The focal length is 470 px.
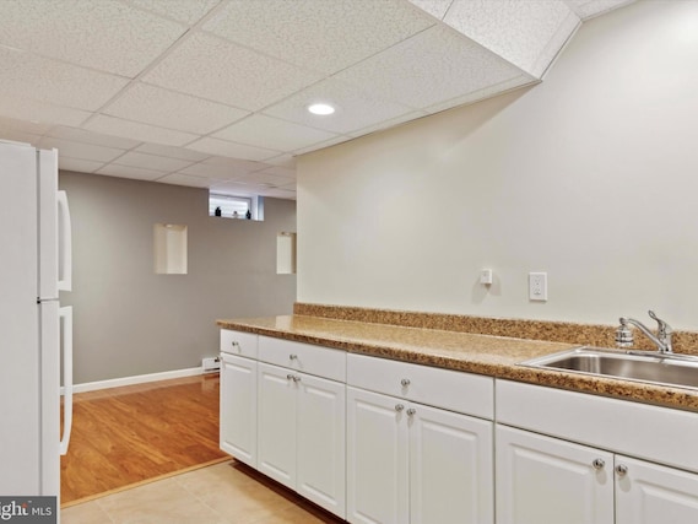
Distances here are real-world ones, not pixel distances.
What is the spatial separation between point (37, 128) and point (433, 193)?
2.76 meters

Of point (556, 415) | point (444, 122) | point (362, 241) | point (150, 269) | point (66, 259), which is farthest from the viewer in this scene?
point (150, 269)

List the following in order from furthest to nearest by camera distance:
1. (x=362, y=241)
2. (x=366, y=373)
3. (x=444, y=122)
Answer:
(x=362, y=241) → (x=444, y=122) → (x=366, y=373)

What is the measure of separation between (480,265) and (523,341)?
0.46 m

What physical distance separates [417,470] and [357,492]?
39 centimetres

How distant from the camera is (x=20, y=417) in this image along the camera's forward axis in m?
1.52

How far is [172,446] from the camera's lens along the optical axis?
11.2ft

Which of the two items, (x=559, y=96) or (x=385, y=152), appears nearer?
(x=559, y=96)

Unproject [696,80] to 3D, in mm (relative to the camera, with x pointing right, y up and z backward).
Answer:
(1284, 671, -1711)

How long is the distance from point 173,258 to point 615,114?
16.1 ft

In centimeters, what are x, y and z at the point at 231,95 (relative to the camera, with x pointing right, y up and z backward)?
(-58, 82, -235)

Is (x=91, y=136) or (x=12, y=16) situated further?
(x=91, y=136)

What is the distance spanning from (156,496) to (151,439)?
0.98m

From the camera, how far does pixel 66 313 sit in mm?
1683

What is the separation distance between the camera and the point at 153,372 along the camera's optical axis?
17.5 ft

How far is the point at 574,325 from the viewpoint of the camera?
2010 mm

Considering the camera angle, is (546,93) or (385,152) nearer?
(546,93)

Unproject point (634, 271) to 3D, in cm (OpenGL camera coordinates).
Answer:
(114, -4, -186)

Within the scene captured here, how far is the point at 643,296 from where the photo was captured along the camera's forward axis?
1.84 metres

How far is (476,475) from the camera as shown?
1646 mm

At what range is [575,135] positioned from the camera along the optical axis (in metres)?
2.03

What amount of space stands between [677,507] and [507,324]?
1097 millimetres

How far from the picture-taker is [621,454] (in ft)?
4.30
